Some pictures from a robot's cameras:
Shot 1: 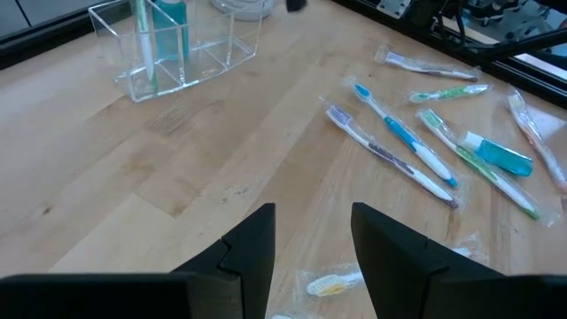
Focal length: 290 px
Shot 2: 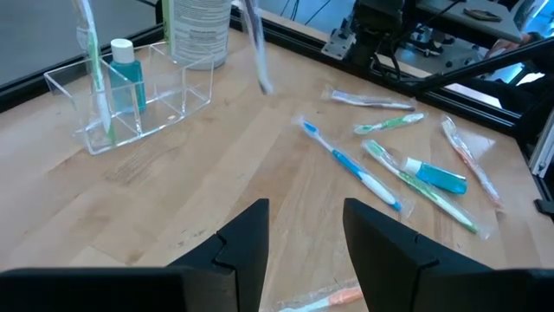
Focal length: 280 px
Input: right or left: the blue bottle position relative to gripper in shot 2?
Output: Left.
